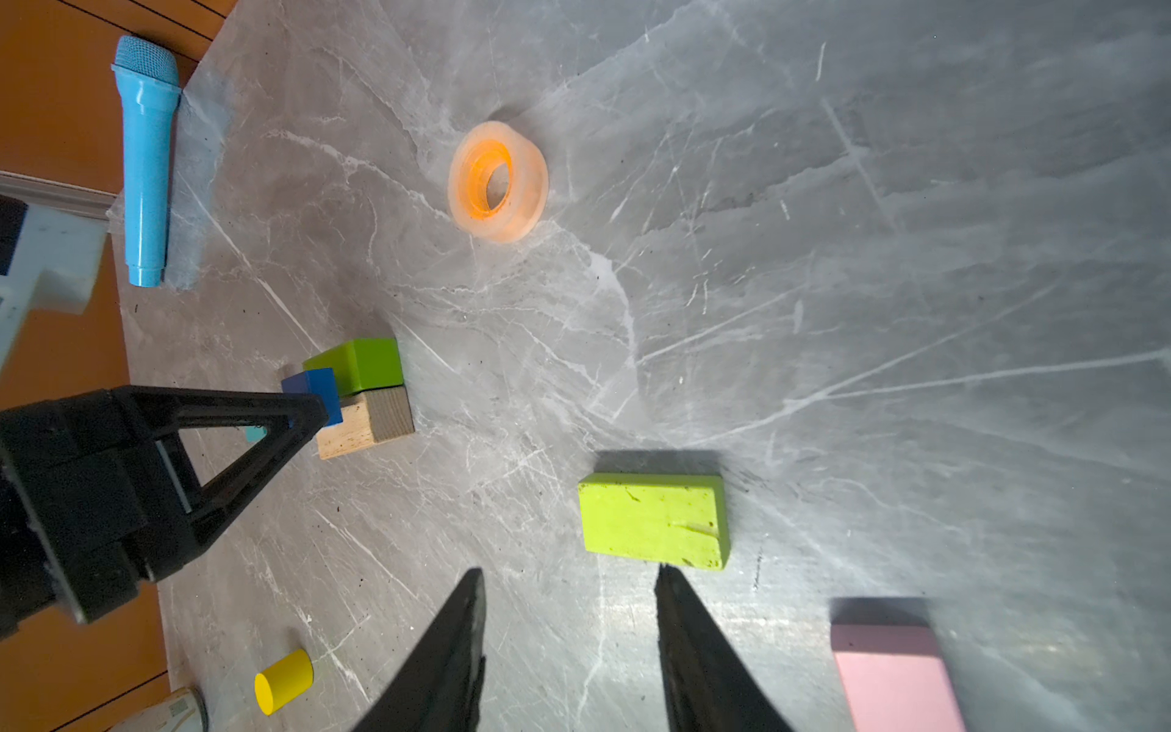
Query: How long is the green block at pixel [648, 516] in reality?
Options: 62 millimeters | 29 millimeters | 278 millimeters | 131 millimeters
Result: 62 millimeters
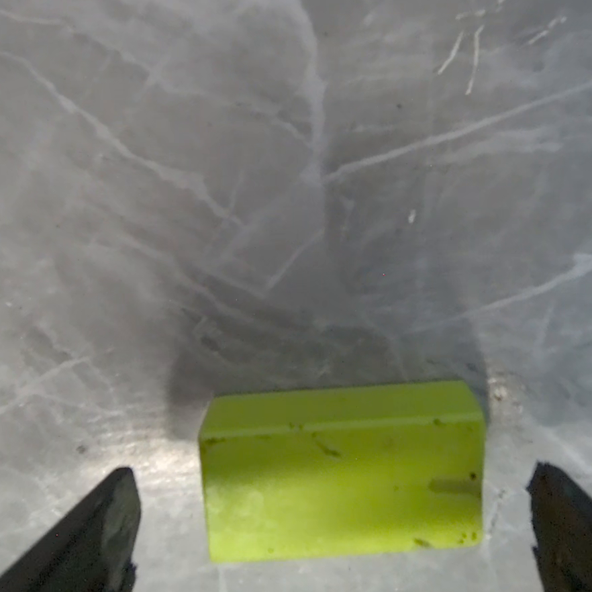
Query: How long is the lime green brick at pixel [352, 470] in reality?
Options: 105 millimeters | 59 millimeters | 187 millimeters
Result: 59 millimeters
